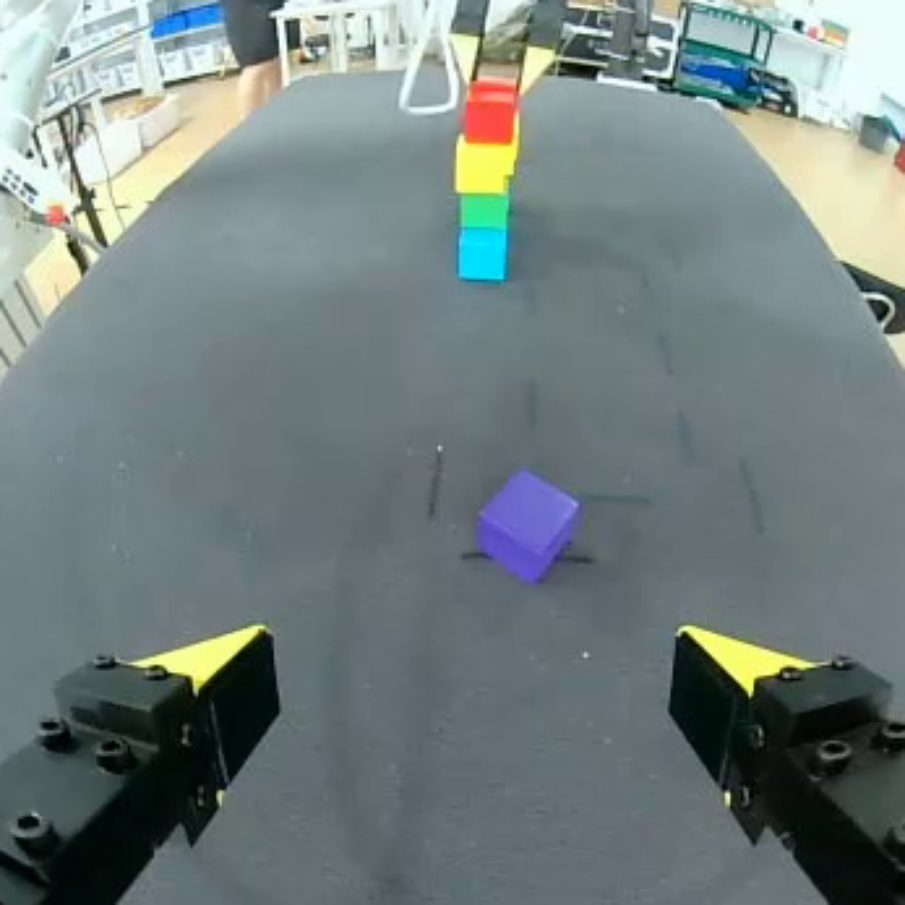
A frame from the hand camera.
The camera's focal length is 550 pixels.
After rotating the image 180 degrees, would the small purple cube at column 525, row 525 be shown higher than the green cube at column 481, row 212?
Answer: yes
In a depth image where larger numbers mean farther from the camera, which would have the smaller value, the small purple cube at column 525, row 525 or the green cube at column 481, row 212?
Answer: the small purple cube
